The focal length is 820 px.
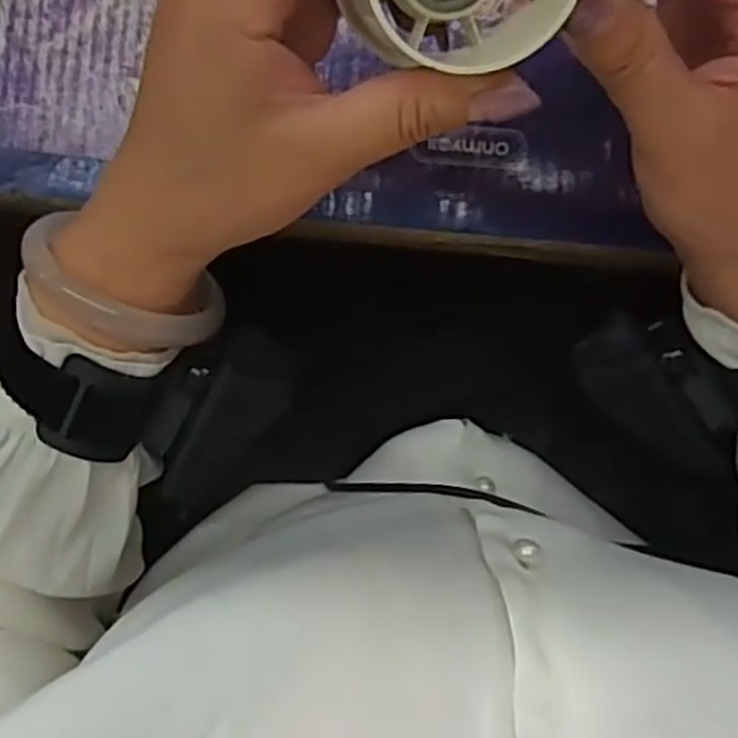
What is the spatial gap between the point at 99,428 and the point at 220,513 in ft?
0.409

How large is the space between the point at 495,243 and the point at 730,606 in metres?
0.157

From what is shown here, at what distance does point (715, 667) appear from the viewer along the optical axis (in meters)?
0.235

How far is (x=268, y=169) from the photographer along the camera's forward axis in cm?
21.6

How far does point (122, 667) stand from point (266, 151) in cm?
13.8

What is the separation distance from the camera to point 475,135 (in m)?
0.337

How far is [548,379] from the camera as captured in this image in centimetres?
37.8

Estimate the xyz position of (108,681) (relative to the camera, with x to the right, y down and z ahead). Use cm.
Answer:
(-6.6, 7.8, 20.7)

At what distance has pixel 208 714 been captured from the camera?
212 millimetres

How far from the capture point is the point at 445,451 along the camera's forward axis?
363mm

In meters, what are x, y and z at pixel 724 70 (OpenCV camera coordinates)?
(0.096, -0.083, 0.233)

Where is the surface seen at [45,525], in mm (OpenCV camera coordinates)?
(-114, 54, 282)

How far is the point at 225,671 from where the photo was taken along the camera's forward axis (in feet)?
0.722

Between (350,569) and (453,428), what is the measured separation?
0.123m

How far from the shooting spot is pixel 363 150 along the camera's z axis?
0.213 meters

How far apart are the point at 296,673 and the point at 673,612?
0.352ft

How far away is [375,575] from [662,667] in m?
0.080

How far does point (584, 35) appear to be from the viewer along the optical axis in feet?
0.724
